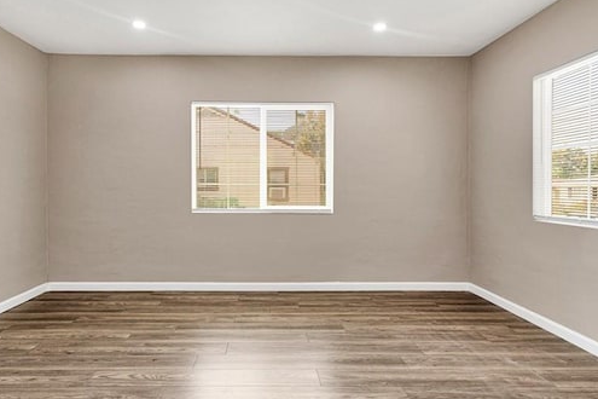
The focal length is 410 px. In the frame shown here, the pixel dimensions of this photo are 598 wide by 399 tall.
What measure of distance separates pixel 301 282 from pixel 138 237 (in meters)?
1.85

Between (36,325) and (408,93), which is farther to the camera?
(408,93)

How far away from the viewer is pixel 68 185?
428 centimetres

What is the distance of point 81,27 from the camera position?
349cm

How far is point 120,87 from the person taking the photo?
14.1 ft

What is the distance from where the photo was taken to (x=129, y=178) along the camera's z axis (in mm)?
4320

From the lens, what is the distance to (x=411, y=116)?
4566 millimetres

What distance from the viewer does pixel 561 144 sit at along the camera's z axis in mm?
3426

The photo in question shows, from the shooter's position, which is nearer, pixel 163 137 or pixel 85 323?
pixel 85 323

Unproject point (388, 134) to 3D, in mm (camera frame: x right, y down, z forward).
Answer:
(971, -709, 4544)

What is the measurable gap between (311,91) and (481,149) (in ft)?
6.19

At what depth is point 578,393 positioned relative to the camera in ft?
7.77

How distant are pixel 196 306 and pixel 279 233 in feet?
3.91

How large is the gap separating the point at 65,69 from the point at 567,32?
15.2 ft

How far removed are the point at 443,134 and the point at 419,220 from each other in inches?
38.6

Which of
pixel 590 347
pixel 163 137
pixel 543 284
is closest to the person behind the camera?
pixel 590 347

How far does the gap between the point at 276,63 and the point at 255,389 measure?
10.9 ft

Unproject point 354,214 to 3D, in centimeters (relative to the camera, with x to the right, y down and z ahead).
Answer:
(60, 16, 453)

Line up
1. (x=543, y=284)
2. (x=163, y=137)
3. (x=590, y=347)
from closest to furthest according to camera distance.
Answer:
(x=590, y=347) → (x=543, y=284) → (x=163, y=137)

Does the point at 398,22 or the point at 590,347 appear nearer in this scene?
the point at 590,347

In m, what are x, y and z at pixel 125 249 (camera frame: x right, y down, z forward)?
(-1.90, 0.55, 4.34)

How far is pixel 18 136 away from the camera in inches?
149

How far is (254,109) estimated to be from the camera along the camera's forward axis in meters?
4.51
